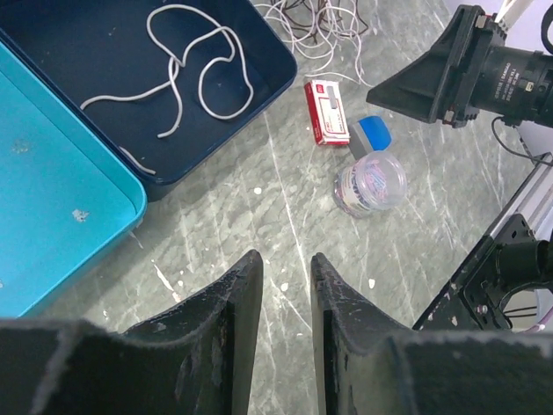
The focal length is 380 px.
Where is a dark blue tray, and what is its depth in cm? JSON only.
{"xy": [81, 39], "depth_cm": 31.1}
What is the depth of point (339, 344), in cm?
6.1
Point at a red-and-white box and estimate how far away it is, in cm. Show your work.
Pixel: (322, 90)
Opposite edges: (320, 80), (333, 144)
Size in the image = √((333 − 320)² + (144 − 80)²) = 65 px
Real size ≈ 7.4 cm
Depth = focal length × real size / size in the image = 380 × 7.4 / 65 = 43.3 cm
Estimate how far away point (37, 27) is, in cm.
29.5
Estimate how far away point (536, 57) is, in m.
0.307
